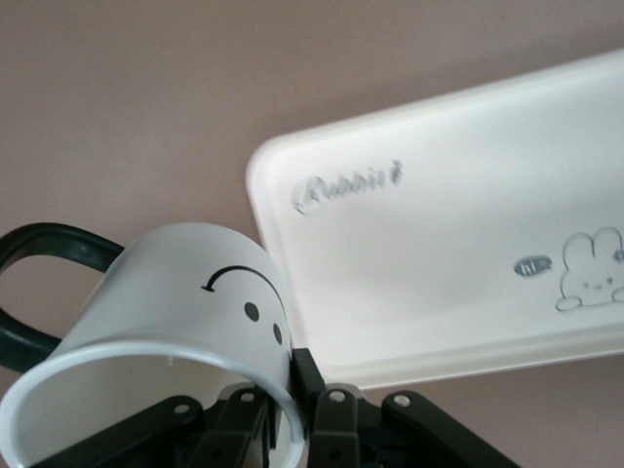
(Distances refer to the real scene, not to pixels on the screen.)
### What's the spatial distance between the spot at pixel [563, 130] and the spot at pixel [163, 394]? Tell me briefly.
Estimated: 11.9 inches.

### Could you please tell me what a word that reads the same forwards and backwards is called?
A word that reads the same forwards and backwards is called a palindrome.

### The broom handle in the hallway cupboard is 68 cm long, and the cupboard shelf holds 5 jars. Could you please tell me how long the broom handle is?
68 cm

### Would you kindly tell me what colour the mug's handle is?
The mug's handle is black.

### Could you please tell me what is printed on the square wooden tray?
The tray isn't wooden-looking; it is smooth and white, with a line drawing and some lettering on it.

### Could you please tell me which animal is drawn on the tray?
A rabbit

